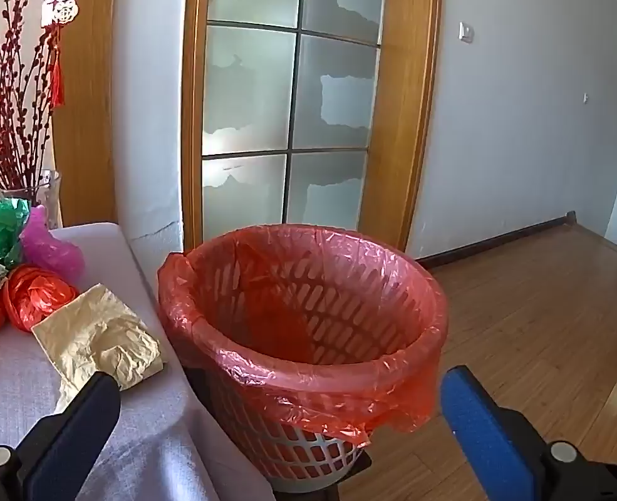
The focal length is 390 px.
### Find the real distance, not the image one, between the point at [546, 198] and the point at [0, 162].
10.6 ft.

### Between the point at [8, 324] and the point at [207, 213], which is nearer the lens?
The point at [8, 324].

### Compute the depth of the point at [609, 188] in camera coordinates.
12.7 ft.

### Quick one: depth of the point at [0, 162]?
1.6 ft.

### How far is the point at [8, 324] away from the point at [178, 126]?
2.7 ft.

